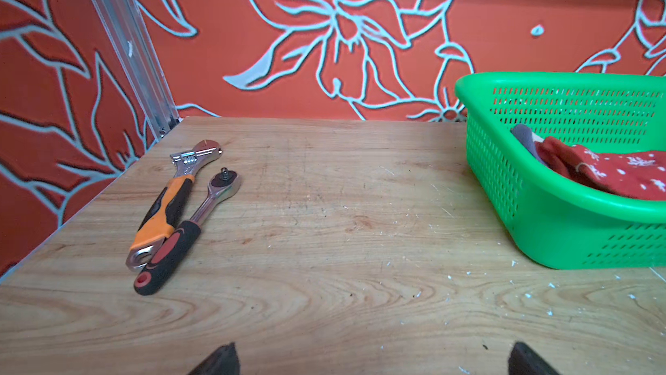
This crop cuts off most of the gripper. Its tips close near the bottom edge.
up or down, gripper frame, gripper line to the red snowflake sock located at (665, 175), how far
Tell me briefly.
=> 0.3 cm up relative to the gripper axis.
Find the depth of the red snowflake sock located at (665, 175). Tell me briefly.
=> Looks like 23.0 cm.
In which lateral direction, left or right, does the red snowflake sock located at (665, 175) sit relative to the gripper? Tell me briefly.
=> Should be right.
